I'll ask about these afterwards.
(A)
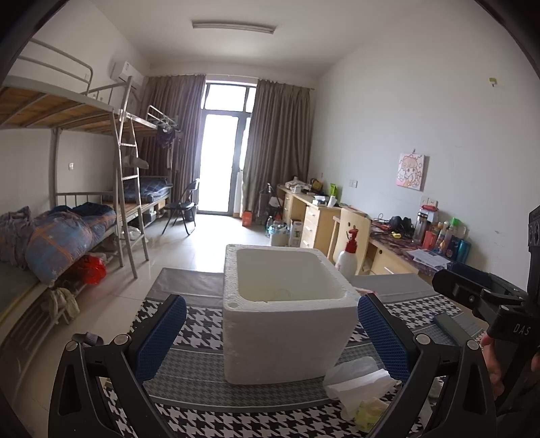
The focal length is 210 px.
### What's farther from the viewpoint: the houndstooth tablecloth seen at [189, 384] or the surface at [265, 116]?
the surface at [265, 116]

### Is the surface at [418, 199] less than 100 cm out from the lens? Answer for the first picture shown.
no

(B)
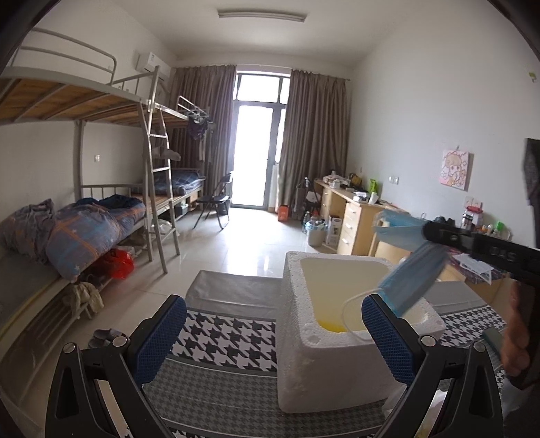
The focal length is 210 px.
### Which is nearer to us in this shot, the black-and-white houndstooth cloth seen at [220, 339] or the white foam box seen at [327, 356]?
the white foam box

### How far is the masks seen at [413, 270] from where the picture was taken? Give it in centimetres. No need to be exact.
16 cm

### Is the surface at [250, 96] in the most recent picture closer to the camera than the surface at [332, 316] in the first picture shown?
no

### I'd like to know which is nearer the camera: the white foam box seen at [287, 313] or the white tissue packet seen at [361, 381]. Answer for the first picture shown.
the white foam box

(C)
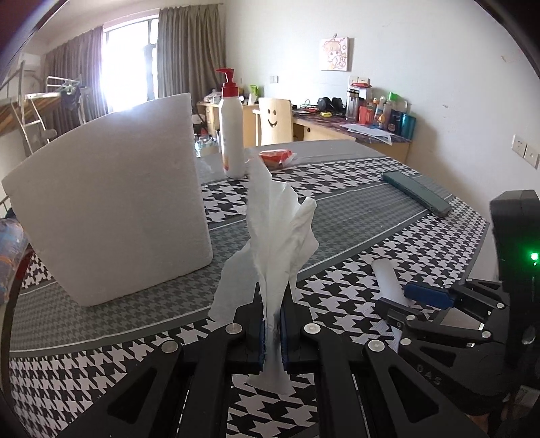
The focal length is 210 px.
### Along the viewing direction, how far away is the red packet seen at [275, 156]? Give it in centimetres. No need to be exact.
39 cm

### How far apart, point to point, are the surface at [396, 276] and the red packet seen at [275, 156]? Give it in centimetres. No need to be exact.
31 cm

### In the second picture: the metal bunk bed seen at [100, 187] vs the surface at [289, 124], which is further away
the surface at [289, 124]

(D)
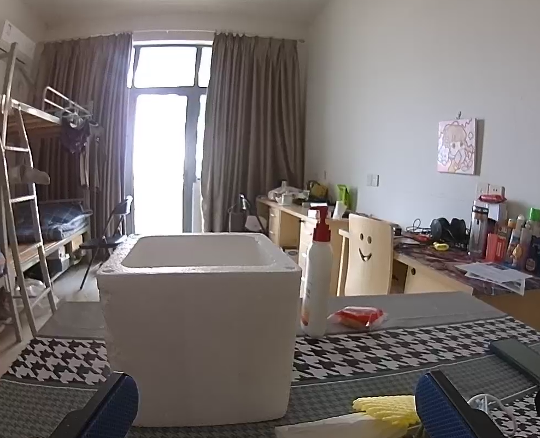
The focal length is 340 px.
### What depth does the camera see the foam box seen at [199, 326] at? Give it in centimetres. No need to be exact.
26 cm

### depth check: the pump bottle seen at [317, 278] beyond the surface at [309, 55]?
no

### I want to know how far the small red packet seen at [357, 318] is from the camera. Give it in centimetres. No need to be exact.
53 cm

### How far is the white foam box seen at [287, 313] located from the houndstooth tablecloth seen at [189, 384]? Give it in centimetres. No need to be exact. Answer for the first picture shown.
20 cm

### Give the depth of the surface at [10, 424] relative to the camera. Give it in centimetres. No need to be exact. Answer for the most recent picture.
22 cm

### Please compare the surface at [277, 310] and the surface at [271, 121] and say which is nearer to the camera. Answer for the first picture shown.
the surface at [277, 310]

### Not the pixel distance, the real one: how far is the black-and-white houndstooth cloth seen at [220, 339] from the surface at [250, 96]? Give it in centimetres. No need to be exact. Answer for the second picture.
402 cm

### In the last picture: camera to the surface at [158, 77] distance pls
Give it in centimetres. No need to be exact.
372 cm

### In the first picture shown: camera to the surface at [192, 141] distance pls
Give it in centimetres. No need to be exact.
325 cm

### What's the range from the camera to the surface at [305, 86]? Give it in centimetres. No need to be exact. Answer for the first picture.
328 cm

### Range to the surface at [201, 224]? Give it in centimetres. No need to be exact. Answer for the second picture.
295 cm

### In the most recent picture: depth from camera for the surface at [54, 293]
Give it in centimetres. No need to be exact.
242 cm

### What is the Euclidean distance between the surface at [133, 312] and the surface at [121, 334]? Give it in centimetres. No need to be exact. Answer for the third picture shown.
3 cm

